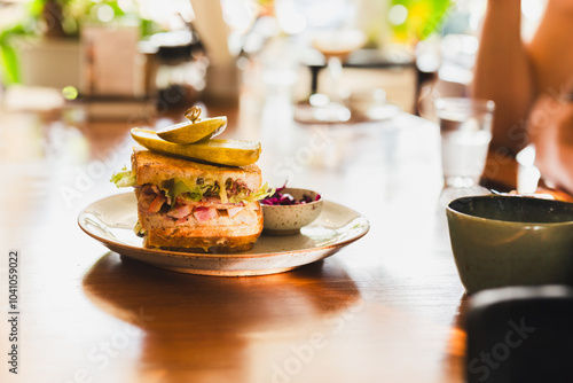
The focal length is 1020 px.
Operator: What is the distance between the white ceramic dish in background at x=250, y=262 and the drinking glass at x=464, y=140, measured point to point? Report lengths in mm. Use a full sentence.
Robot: From the white ceramic dish in background at x=250, y=262 to the drinking glass at x=464, y=140 it is 481 mm.
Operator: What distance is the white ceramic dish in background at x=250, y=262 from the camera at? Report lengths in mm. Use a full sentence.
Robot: The white ceramic dish in background at x=250, y=262 sits 769 mm from the camera.
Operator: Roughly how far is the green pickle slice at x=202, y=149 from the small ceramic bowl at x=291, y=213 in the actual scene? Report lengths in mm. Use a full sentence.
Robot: The vector from the green pickle slice at x=202, y=149 to the small ceramic bowl at x=291, y=213 has a length of 105 mm.
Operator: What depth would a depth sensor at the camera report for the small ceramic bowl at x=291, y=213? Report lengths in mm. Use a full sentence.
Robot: The range from the camera to the small ceramic bowl at x=291, y=213 is 847 mm.
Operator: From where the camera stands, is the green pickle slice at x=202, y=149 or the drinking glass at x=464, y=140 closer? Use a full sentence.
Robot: Looking at the green pickle slice at x=202, y=149 and the drinking glass at x=464, y=140, the camera sits closer to the green pickle slice.
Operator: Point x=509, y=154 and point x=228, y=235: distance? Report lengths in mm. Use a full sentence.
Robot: Measured point to point, point x=509, y=154 and point x=228, y=235 are 730 mm apart.
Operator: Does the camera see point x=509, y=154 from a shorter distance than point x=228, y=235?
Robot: no
